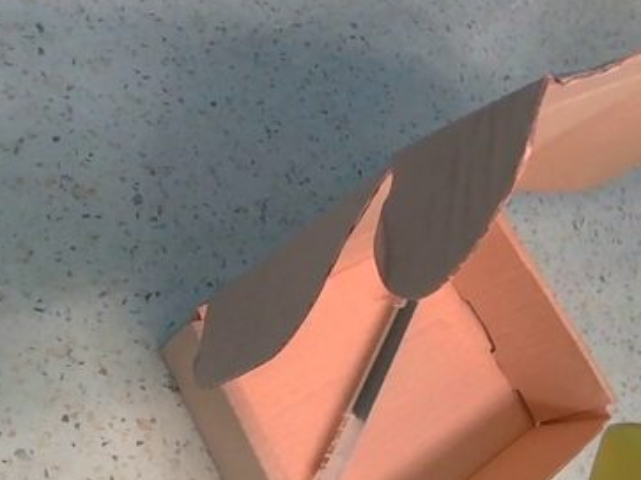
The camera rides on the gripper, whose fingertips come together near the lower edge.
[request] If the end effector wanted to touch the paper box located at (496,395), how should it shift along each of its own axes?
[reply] Right by 10.8 cm / down by 14.1 cm / forward by 16.7 cm
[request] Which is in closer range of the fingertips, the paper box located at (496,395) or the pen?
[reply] The pen
